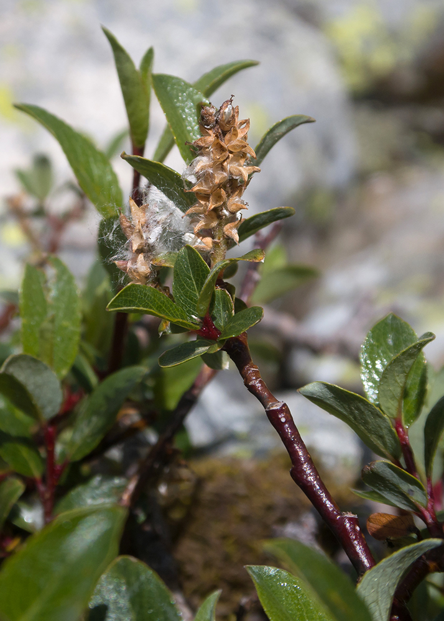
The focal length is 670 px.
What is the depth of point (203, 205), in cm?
11.5
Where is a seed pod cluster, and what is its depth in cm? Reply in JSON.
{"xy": [219, 174], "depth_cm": 11.2}
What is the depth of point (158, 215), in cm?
12.1
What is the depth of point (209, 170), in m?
0.113
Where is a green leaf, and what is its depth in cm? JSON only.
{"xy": [133, 89], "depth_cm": 14.8}
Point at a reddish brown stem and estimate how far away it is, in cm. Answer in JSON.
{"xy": [302, 459], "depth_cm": 11.5}
